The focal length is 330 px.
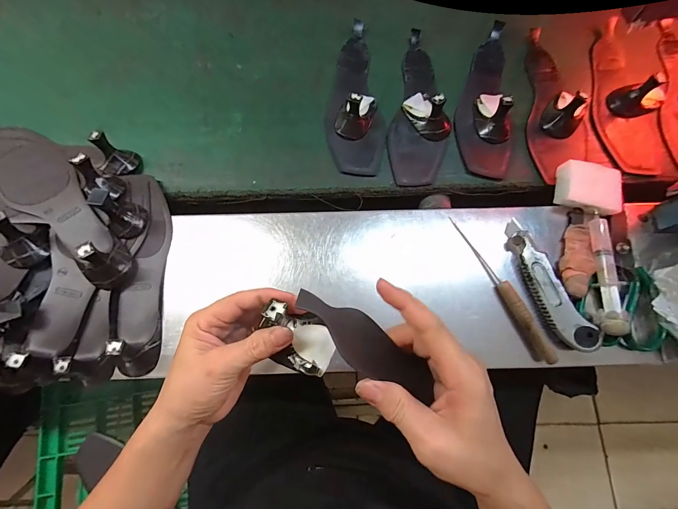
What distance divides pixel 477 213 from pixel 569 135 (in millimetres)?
201

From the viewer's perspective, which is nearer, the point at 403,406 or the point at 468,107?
the point at 403,406

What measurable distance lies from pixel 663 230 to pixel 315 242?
44.4 centimetres

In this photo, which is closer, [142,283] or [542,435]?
[142,283]

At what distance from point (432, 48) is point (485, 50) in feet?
0.269

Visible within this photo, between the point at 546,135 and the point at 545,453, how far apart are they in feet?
3.794

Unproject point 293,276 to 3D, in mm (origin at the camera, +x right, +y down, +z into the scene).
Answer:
(-55, 27, 400)

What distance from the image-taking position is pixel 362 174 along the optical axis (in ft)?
1.507

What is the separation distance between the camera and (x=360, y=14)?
0.527 meters

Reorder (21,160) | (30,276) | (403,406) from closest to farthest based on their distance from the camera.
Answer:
1. (403,406)
2. (30,276)
3. (21,160)

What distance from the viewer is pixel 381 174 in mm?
458

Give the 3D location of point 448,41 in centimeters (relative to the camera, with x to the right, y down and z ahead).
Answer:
(17.7, -34.5, 53.1)

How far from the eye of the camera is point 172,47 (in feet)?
1.652

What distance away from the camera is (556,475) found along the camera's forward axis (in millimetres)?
1118

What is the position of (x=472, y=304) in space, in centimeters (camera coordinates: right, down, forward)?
(15.9, 5.9, 38.9)

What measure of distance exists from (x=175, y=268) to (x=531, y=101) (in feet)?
1.819

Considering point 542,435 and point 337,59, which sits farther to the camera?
point 542,435

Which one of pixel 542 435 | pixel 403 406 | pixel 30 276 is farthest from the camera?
pixel 542 435

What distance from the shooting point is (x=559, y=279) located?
378mm

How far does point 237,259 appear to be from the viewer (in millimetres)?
408

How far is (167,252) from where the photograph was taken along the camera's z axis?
1.338 ft

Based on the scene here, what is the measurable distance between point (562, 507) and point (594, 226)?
46.52 inches

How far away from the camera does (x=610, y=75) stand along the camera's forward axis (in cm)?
52.7
